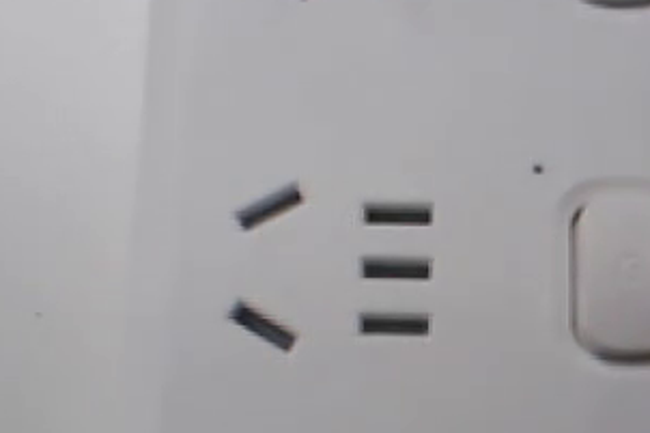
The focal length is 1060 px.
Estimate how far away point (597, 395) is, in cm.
10.8
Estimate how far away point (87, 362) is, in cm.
14.7
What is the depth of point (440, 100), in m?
0.12
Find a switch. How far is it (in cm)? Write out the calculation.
Location: (629, 240)
Endpoints: (629, 190), (629, 358)
Apparent span = 358 - 190 = 168 px
True span ~ 1.9 cm
Depth = focal length * true span / apparent span = 1060 * 1.9 / 168 = 12.0 cm
